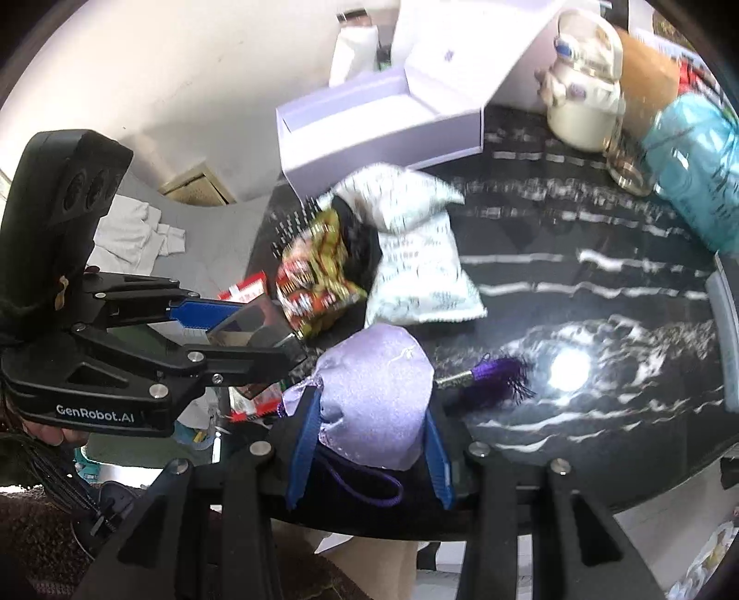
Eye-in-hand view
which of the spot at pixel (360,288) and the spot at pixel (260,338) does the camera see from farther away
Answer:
Comparing the spot at pixel (260,338) and the spot at pixel (360,288), the more distant object is the spot at pixel (360,288).
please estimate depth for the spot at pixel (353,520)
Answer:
The range from the camera to the spot at pixel (353,520) is 169 millimeters.
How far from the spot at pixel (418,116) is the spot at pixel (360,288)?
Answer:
The distance separating the spot at pixel (360,288) and the spot at pixel (418,116) is roughly 312 millimeters.
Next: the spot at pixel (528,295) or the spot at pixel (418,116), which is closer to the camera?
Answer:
Measured from the camera, the closer of the spot at pixel (528,295) and the spot at pixel (418,116) is the spot at pixel (528,295).
